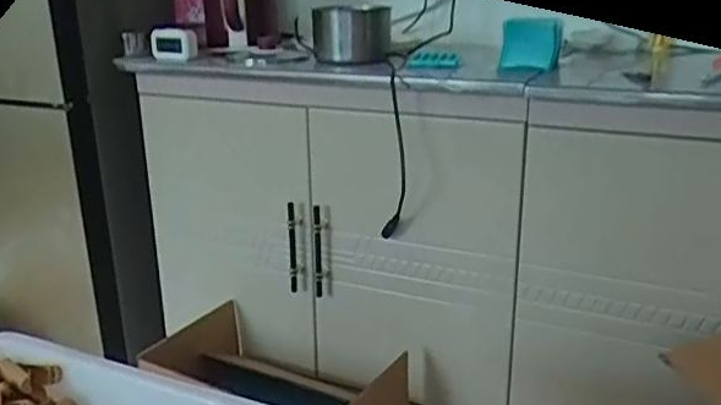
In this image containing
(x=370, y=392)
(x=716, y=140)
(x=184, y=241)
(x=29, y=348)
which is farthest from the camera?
(x=184, y=241)

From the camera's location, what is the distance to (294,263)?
127.2 centimetres

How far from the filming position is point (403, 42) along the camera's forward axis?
1402mm

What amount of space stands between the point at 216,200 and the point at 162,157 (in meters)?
0.141

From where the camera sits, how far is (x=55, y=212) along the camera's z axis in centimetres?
181.3

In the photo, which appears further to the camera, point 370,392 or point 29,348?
point 370,392

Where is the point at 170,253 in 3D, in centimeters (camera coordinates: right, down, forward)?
(-38.5, 10.4, 139.8)

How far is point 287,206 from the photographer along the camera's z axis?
4.049 ft

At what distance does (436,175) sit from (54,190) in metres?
1.130

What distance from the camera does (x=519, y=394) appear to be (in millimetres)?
1157

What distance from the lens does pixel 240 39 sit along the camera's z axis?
129.9 centimetres

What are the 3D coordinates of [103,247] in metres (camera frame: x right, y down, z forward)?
(-0.520, 0.092, 1.393)

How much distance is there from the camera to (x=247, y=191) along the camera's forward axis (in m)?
1.266

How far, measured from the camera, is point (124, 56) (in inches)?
51.02

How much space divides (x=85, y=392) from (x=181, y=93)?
821 millimetres

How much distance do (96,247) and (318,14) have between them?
648 mm

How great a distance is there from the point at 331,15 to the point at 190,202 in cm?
45.1

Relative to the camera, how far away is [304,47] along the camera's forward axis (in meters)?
1.289

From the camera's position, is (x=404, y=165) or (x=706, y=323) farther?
(x=404, y=165)

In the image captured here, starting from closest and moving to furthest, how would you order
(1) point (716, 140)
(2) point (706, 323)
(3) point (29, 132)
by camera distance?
(1) point (716, 140)
(2) point (706, 323)
(3) point (29, 132)

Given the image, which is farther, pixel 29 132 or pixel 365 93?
pixel 29 132

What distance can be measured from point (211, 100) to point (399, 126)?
39.0 cm

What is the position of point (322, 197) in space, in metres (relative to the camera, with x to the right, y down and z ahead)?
(-0.066, -0.009, 1.209)
